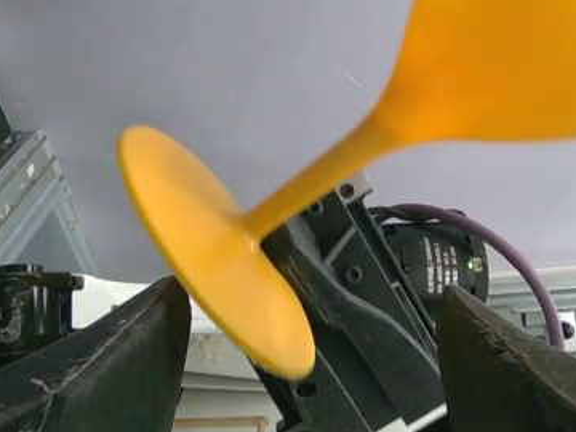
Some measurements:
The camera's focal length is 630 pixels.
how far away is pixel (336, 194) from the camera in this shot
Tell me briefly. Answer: Roughly 24cm.
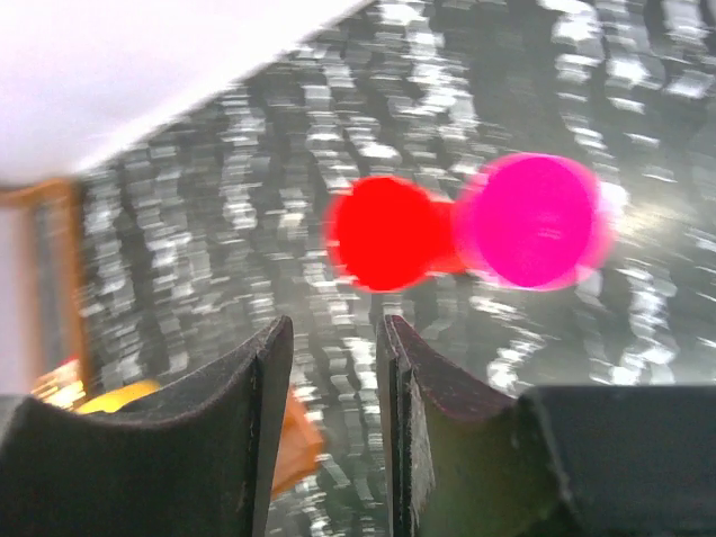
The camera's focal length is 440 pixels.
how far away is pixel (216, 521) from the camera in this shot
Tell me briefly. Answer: Roughly 7cm.
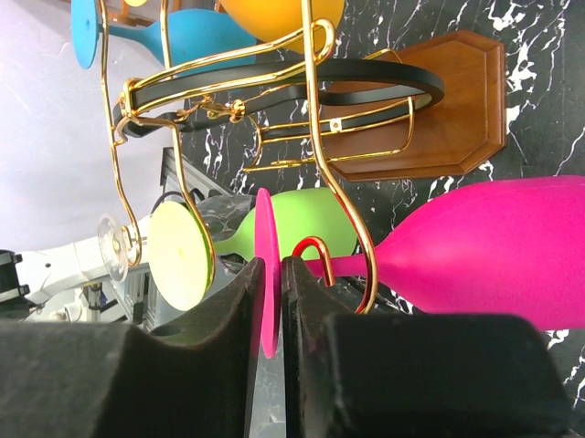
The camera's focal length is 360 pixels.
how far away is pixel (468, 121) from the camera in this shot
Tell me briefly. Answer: Roughly 34cm.
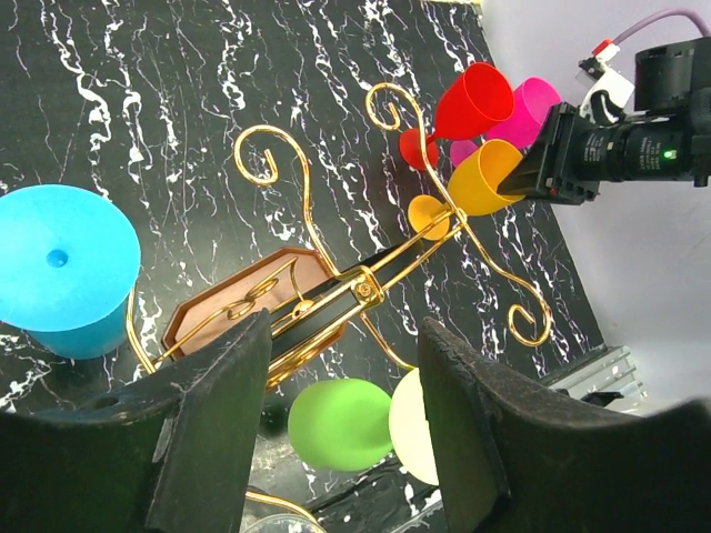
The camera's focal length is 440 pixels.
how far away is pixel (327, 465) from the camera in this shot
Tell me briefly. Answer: Roughly 37cm.
